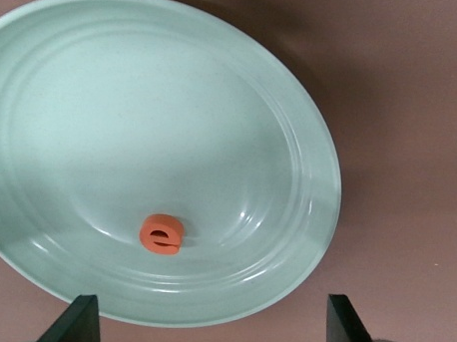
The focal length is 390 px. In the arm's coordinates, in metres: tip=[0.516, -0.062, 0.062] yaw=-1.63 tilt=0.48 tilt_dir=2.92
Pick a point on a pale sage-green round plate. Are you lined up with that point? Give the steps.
Pale sage-green round plate: pixel (6, 93)
Where the gripper would land: (229, 206)
Gap right in the image ~ -0.107 m
Gap up in the image ~ 0.069 m
Image right, in the arm's axes = (cos(yaw), sin(yaw)) = (cos(-1.63), sin(-1.63)) = (-0.059, -0.998)
Image up, in the arm's axes = (-sin(yaw), cos(yaw)) = (0.998, -0.059)
Move = gap right * image right + gap up * image up = -0.107 * (-0.059, -0.998) + 0.069 * (0.998, -0.059) = (0.075, 0.103) m
Goal = tip + move = (0.516, -0.062) + (0.075, 0.103) = (0.591, 0.041) m
Distance to move = sqrt(0.075**2 + 0.103**2) = 0.127 m
Lined up (within 0.02 m)? 0.127 >= 0.02, so no
